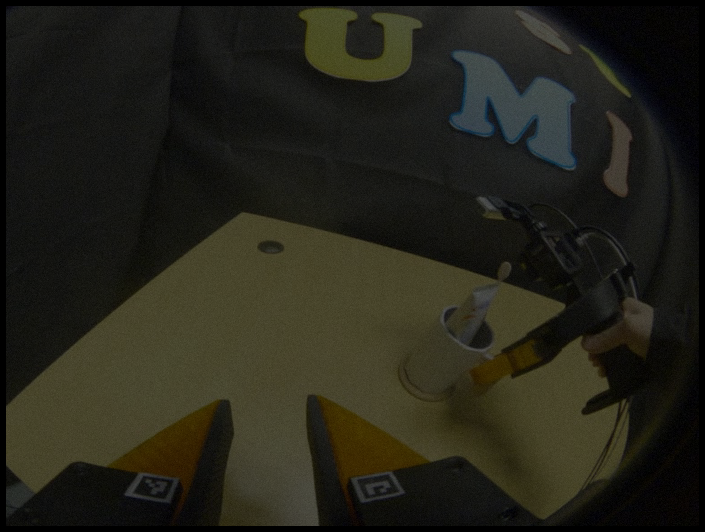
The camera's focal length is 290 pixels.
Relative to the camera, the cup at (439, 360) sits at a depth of fifteen inches.
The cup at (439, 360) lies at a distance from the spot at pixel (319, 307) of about ten inches.
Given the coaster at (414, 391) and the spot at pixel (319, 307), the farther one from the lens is the spot at pixel (319, 307).
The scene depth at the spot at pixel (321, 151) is thirty-five inches.
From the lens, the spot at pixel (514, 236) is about thirty-four inches away.
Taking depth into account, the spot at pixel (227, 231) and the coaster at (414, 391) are twenty-six inches apart.
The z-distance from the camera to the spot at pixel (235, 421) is twelve inches.
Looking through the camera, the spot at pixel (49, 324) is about twenty-one inches away.
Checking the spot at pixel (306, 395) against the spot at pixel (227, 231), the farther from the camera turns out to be the spot at pixel (227, 231).
